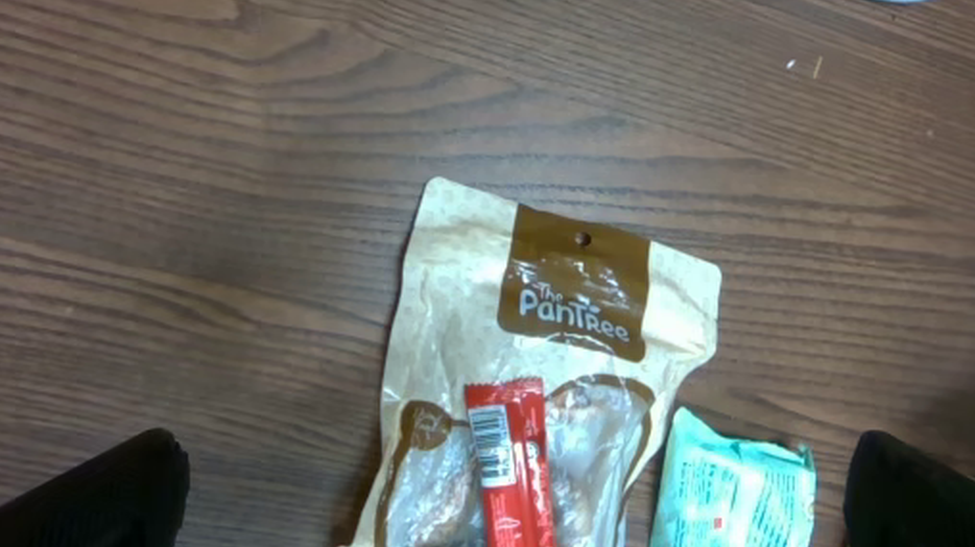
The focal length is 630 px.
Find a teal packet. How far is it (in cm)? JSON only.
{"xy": [734, 509], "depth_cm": 28.8}
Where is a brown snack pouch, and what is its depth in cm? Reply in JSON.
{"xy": [547, 298], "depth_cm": 27.3}
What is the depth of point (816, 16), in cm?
33.8
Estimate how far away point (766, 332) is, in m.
0.325
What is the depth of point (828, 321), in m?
0.334
